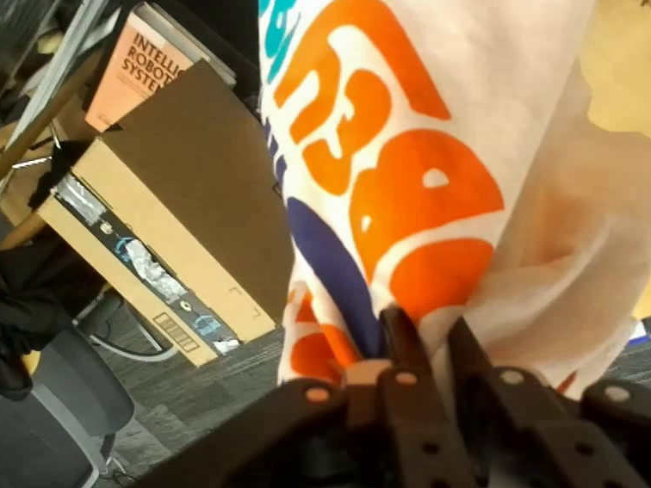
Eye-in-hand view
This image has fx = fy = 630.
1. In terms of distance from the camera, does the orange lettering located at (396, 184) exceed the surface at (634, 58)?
No
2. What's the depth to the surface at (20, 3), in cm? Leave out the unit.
134.5
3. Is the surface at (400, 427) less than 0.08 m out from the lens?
No
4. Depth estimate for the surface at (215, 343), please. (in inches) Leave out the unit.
36.1
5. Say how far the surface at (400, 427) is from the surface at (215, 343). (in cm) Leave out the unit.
84.1
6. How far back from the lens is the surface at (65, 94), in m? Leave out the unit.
1.599
